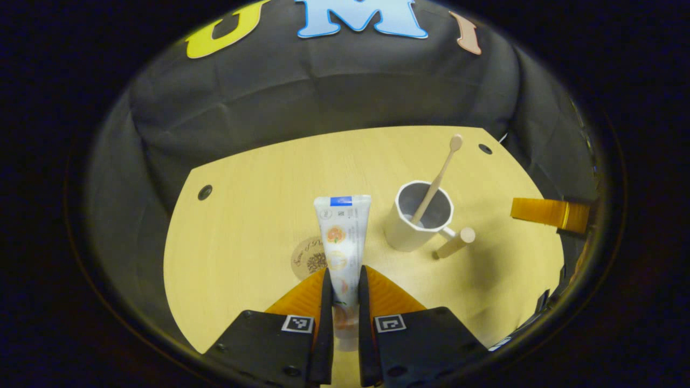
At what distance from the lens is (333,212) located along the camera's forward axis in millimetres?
114

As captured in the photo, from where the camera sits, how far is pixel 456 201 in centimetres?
30.8

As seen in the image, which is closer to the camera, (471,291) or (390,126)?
(471,291)

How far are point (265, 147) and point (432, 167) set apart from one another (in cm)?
48.4

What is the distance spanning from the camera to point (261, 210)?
33.5 cm

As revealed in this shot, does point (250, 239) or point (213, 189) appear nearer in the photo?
point (250, 239)

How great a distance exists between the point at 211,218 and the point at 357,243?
1.281 feet

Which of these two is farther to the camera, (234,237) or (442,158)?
(442,158)

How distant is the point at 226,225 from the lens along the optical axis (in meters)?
0.310

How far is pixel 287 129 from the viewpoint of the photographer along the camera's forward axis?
1.616ft

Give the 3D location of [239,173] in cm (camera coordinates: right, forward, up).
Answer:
(-29.7, 41.1, 7.2)

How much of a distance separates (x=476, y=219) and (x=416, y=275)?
18.7 centimetres

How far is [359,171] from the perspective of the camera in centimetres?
39.6

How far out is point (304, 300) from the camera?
0.089 m

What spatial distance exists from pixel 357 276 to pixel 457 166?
16.33 inches

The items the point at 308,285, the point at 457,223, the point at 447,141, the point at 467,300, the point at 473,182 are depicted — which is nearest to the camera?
the point at 308,285

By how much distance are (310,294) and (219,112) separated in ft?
2.009

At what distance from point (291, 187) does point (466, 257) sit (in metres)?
0.399

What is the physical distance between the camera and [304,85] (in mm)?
389

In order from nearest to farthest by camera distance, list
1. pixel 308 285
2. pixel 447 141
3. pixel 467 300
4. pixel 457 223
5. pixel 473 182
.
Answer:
pixel 308 285 < pixel 467 300 < pixel 457 223 < pixel 473 182 < pixel 447 141

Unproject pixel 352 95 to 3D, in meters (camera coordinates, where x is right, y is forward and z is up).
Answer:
(0.021, 0.435, 0.343)

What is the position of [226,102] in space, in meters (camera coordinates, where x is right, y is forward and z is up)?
(-0.374, 0.362, 0.333)

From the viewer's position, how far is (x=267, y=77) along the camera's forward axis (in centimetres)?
34.2
